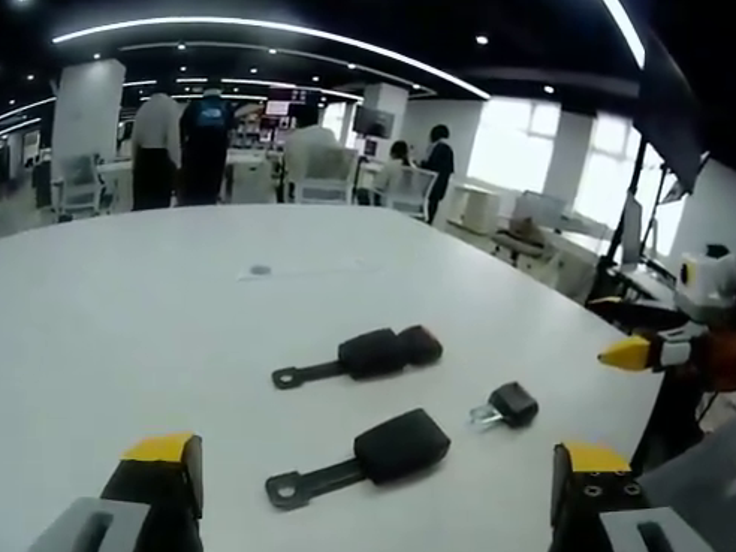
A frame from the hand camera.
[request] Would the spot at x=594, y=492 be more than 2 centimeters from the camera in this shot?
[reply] yep
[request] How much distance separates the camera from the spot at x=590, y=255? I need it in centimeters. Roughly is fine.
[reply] ~181 centimeters
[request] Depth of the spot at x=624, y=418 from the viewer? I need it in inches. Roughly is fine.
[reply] ~12 inches
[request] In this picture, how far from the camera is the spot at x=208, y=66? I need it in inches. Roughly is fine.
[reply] ~188 inches
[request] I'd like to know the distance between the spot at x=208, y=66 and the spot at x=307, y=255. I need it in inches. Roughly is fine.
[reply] ~258 inches
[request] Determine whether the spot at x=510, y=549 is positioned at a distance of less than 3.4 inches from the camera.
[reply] nope
